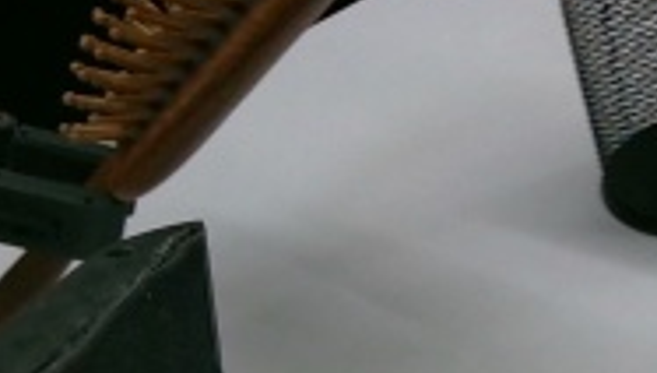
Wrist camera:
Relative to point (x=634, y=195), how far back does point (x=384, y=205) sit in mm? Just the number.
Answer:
88
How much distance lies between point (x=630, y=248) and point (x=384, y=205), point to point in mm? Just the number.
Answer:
122
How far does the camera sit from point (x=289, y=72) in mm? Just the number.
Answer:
558
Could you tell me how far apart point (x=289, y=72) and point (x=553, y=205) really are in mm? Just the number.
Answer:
295
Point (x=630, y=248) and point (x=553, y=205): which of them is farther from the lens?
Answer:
point (x=553, y=205)
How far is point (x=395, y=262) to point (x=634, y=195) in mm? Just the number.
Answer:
99
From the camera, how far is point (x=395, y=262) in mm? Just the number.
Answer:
309
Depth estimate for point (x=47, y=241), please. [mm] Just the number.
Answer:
260
